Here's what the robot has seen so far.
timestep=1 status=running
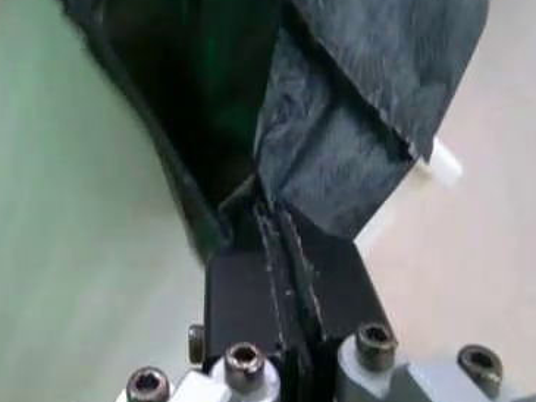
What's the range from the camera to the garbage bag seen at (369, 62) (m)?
0.133

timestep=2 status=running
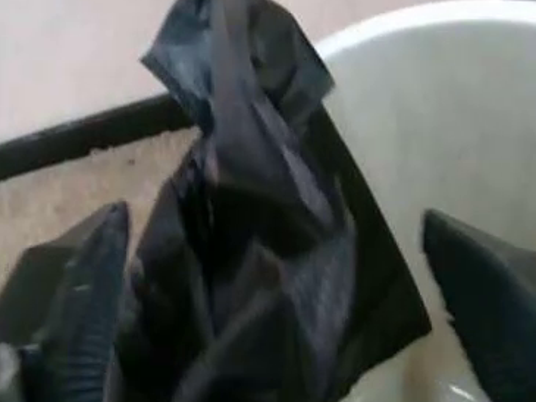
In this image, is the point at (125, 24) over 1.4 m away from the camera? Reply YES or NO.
NO

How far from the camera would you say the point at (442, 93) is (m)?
0.263

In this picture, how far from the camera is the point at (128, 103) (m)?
0.659

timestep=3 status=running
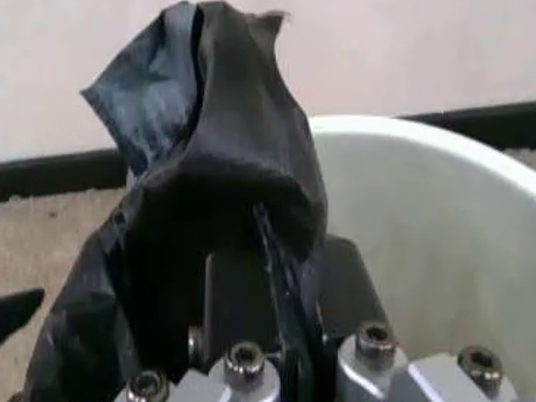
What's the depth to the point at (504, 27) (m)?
0.530

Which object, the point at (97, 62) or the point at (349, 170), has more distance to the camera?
point at (97, 62)

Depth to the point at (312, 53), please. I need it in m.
0.548

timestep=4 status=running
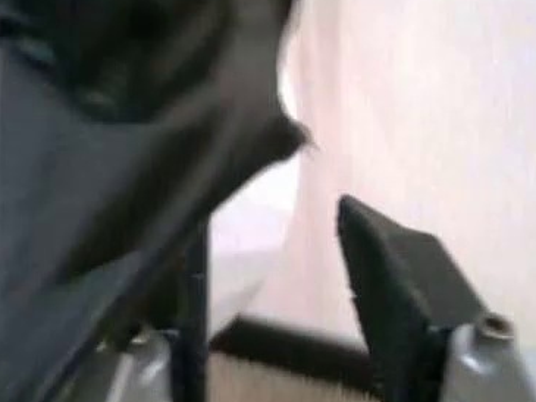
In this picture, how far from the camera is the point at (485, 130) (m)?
0.452

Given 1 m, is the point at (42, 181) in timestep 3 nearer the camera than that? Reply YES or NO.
YES

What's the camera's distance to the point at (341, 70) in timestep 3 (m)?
0.559

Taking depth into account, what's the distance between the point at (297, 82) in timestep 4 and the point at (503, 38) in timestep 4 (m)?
0.176

